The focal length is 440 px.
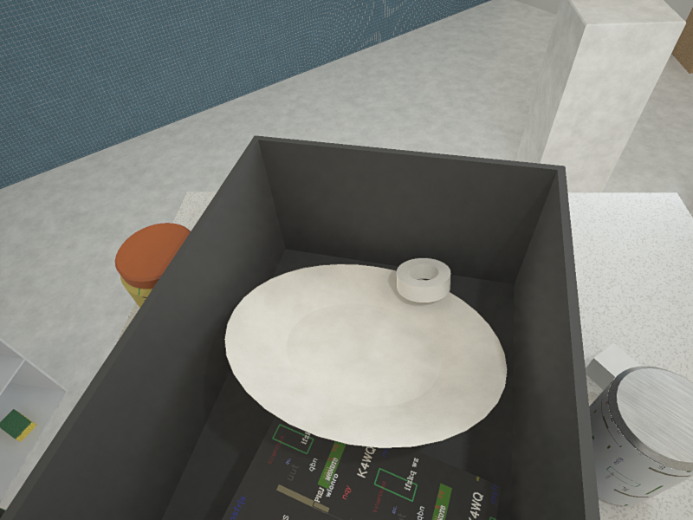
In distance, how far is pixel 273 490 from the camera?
324mm

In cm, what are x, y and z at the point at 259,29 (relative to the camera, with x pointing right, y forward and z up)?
(-50.8, 255.3, 134.3)

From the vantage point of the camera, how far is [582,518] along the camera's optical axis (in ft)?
0.719

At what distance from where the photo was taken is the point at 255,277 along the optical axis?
49.1cm

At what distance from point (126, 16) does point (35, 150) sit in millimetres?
827

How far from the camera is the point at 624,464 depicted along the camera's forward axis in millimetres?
313

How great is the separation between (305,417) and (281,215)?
0.905 ft

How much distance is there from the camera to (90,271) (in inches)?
73.09

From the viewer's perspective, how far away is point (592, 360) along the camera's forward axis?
1.386ft

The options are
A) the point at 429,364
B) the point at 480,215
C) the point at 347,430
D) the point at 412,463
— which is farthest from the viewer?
the point at 480,215

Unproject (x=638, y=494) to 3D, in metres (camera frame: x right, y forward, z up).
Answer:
(0.222, 0.333, -0.178)

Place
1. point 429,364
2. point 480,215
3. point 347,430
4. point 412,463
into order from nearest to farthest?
point 347,430
point 412,463
point 429,364
point 480,215

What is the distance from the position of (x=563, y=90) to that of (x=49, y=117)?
93.01 inches

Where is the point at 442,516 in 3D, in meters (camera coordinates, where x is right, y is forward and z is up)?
(0.070, 0.319, -0.188)

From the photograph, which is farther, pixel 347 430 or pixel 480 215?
pixel 480 215

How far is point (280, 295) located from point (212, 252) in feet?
0.282

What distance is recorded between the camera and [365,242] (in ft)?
1.717

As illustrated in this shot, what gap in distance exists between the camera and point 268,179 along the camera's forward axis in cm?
48.5

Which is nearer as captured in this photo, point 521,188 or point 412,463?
point 412,463

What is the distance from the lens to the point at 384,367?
38.3 cm

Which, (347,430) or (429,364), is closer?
(347,430)

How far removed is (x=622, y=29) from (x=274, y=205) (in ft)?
4.764
